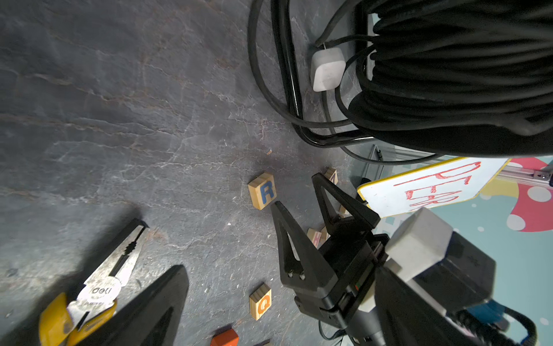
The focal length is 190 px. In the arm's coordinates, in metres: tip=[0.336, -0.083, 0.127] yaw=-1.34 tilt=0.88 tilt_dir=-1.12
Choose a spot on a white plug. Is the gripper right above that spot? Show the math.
White plug: at (327, 60)
Where the gripper would land: (178, 204)
Offset right in the picture ≈ 0.165 m
Offset up in the picture ≈ 0.121 m
Picture right, in the arm's axes = (cos(yaw), sin(yaw)) = (cos(-1.34), sin(-1.34)) = (0.229, -0.973)
Picture up, in the arm's axes = (-sin(yaw), cos(yaw)) = (0.973, 0.229)
Move = offset right · picture right + offset up · picture up = 0.165 · (0.229, -0.973) + 0.121 · (0.973, 0.229) = (0.156, -0.133) m
New position = tip + move = (0.336, -0.083) + (0.156, -0.133) = (0.492, -0.216) m
Distance to move = √(0.156² + (-0.133)²) = 0.205 m
Lined up (within 0.02 m)? 0.205 ≥ 0.02, so no
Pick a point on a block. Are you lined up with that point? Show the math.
Block: at (262, 189)
Where the gripper would land: (178, 204)
Offset right in the picture ≈ 0.083 m
Offset up in the picture ≈ -0.009 m, after correcting for the viewing angle (in raw pixels, the point is above the landing spot)
Picture right, in the arm's axes = (cos(yaw), sin(yaw)) = (cos(-1.34), sin(-1.34)) = (0.229, -0.973)
Picture up, in the arm's axes = (-sin(yaw), cos(yaw)) = (0.973, 0.229)
Move = offset right · picture right + offset up · picture up = 0.083 · (0.229, -0.973) + (-0.009) · (0.973, 0.229) = (0.010, -0.083) m
New position = tip + move = (0.336, -0.083) + (0.010, -0.083) = (0.346, -0.166) m
Distance to move = √(0.010² + (-0.083)²) = 0.084 m
Lined up (within 0.02 m)? 0.084 ≥ 0.02, so no
